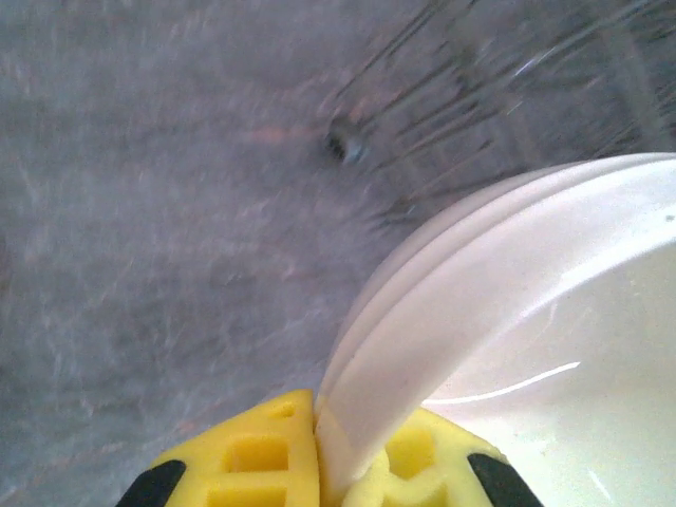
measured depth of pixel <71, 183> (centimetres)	25.4
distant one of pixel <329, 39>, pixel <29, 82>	pixel <329, 39>
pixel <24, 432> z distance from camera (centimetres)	23.8
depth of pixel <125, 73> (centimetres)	26.9
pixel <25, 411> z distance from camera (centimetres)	23.9
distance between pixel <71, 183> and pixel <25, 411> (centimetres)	13.7
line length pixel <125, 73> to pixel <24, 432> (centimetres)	22.7
